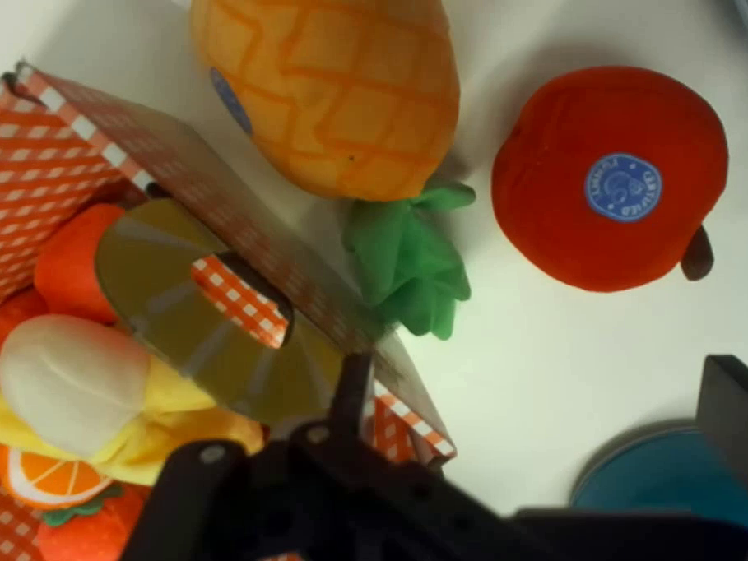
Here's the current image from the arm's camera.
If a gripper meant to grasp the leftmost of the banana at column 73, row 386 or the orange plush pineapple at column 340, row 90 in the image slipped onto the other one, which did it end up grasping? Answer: the orange plush pineapple
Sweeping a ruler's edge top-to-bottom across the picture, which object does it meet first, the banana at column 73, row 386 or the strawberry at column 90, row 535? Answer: the banana
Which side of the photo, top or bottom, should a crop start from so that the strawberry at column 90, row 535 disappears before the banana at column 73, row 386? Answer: bottom
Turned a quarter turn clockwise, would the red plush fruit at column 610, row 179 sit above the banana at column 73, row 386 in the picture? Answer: no
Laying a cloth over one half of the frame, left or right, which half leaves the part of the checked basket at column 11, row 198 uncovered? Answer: right
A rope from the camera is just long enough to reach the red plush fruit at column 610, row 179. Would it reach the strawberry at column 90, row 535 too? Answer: no
